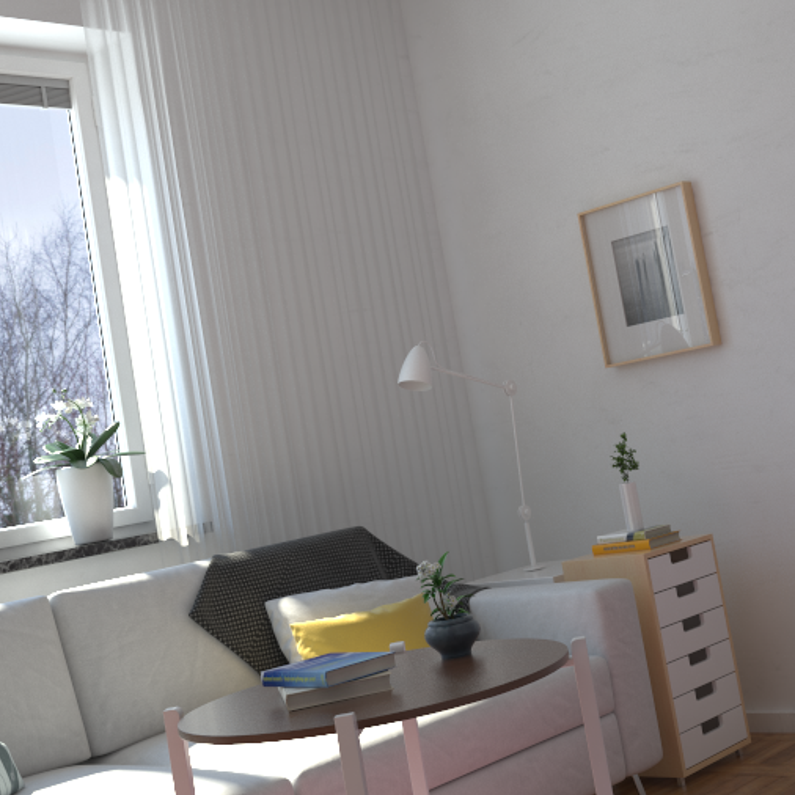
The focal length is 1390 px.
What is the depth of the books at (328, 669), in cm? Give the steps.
Endpoints: (262, 683), (395, 656)
Actual span: about 21.1 cm
Span in the image = sqrt((395 - 262)^2 + (683 - 656)^2) = 136 px
Depth = focal length * actual span / span in the image = 1390 * 21.1 / 136 = 215.7 cm
